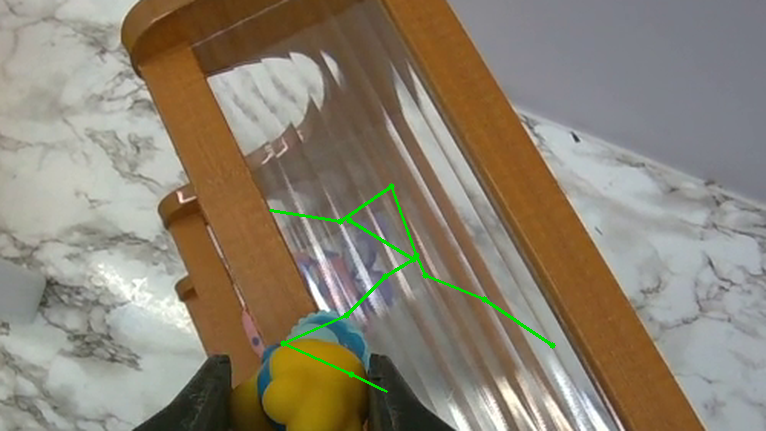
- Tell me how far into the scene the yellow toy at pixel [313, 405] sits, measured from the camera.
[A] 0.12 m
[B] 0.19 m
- A
